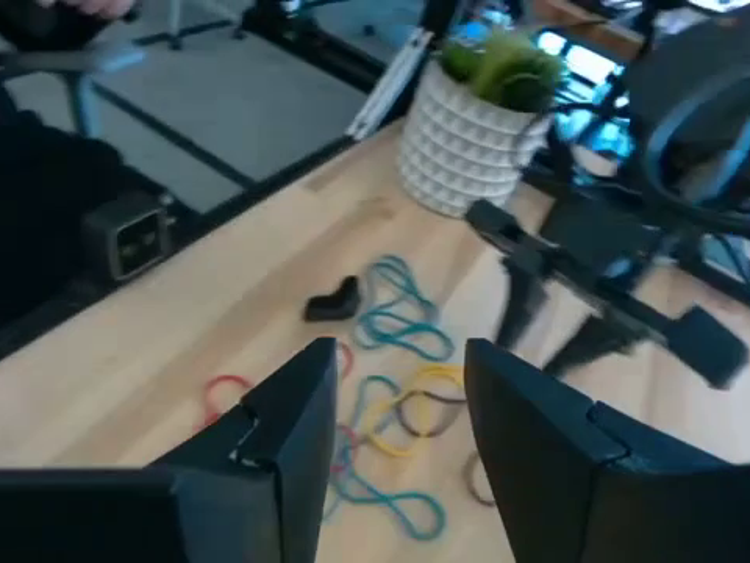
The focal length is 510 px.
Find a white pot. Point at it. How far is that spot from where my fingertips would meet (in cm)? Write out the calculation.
Where the fingertips would meet: pixel (414, 364), depth: about 10.9 cm
White pot: pixel (463, 150), depth: about 47.1 cm
Ahead = object depth - fingertip depth = 47.1 - 10.9 = 36.2 cm
Right of the fingertips: about 8.1 cm
Down from the fingertips: about -13.6 cm
Distance = sqrt(ahead^2 + right^2 + down^2) = sqrt(36.2^2 + 8.1^2 + (-13.6)^2) = 39.5 cm
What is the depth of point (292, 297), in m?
0.392
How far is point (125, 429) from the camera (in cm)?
28.8
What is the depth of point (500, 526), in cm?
30.8
